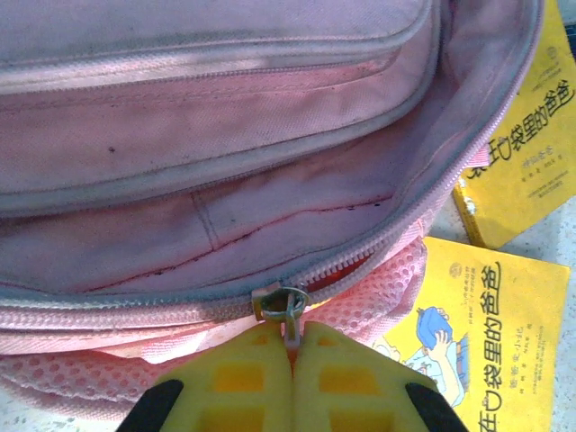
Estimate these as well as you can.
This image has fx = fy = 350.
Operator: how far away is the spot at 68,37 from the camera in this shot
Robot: Around 3.4 inches.
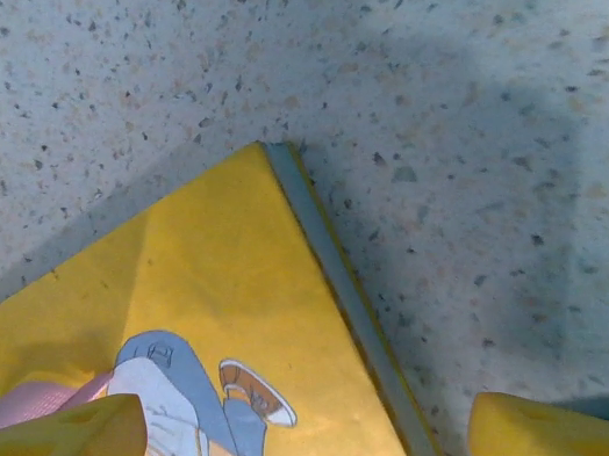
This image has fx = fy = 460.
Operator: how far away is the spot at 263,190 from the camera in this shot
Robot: Around 4.0 inches.
